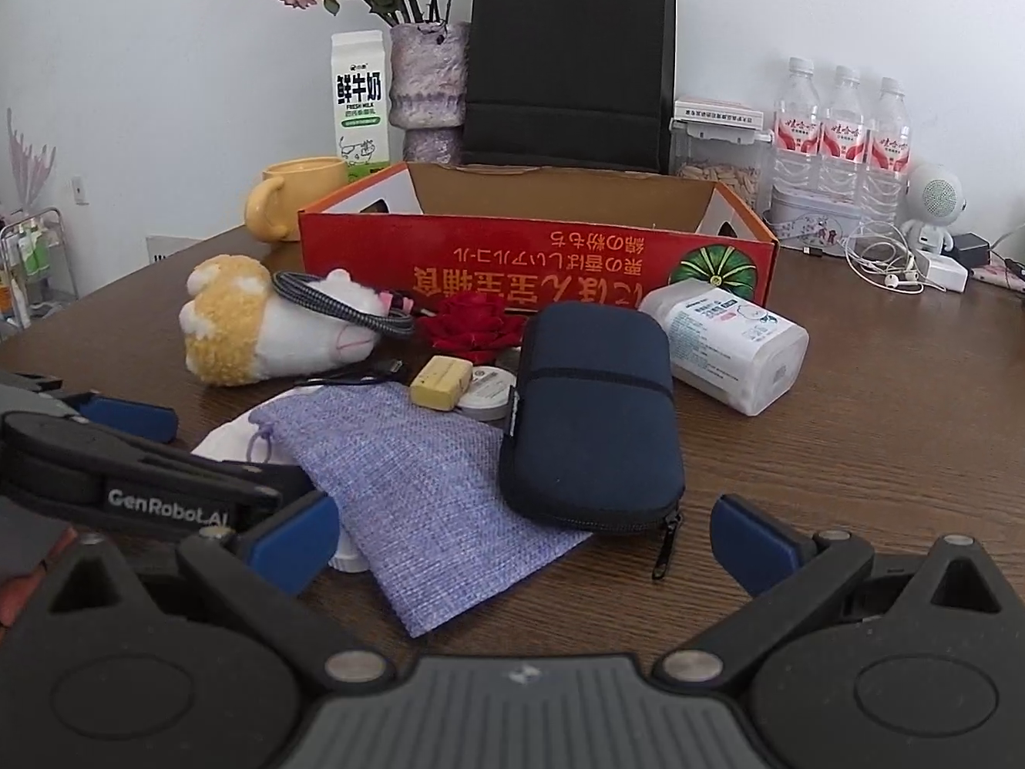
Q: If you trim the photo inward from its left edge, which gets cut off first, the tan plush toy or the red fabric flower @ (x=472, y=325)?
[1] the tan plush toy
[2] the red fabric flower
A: 1
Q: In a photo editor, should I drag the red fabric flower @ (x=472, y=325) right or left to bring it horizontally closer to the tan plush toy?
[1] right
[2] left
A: 2
